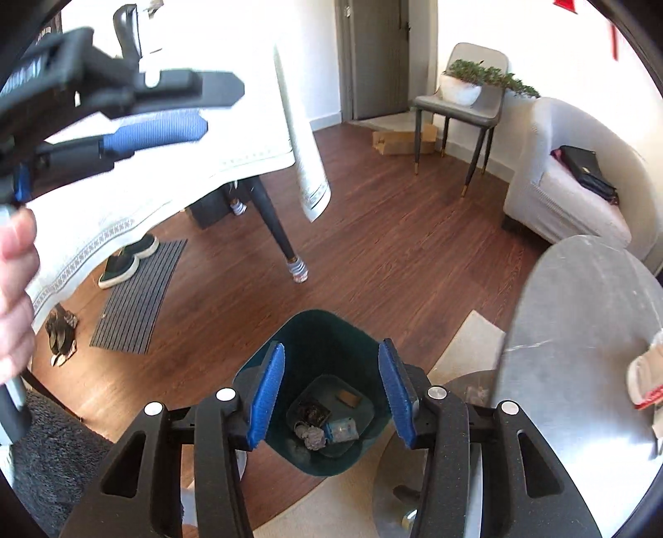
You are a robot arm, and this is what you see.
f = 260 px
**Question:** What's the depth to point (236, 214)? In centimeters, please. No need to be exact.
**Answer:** From the viewpoint of this photo, point (236, 214) is 111 cm away.

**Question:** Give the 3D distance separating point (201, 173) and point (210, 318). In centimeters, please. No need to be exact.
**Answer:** A straight line from point (201, 173) to point (210, 318) would be 52 cm long.

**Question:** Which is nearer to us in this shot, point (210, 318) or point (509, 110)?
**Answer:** Weighing point (210, 318) against point (509, 110) for camera distance, the nearer is point (210, 318).

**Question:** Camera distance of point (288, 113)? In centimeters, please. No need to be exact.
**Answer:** Looking through the camera, point (288, 113) is about 39 cm away.

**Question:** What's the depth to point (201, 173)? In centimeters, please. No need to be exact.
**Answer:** Along the camera's viewing axis, point (201, 173) is 37 cm out.

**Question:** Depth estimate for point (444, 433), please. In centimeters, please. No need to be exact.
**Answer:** From where the picture was taken, point (444, 433) is about 6 cm away.

